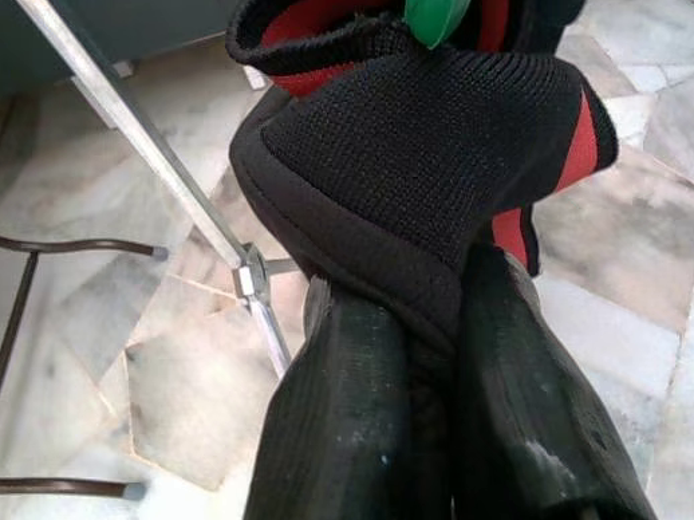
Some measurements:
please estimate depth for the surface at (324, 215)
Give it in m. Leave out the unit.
0.073
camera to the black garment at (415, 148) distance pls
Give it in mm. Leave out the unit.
73
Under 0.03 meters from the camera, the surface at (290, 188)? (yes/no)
no
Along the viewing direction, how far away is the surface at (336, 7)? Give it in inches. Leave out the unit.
3.3
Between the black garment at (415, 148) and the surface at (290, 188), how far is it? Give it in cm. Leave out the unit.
1.9
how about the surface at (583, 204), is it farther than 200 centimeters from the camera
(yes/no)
no
